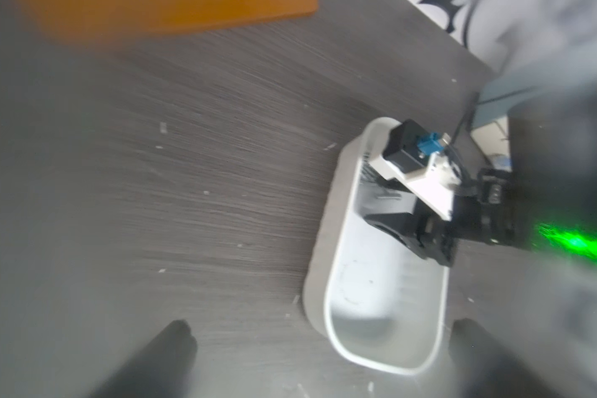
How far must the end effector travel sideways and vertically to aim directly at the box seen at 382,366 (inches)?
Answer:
right by 2.6, down by 7.1
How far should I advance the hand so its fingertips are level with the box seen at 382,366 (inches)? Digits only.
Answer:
4.1
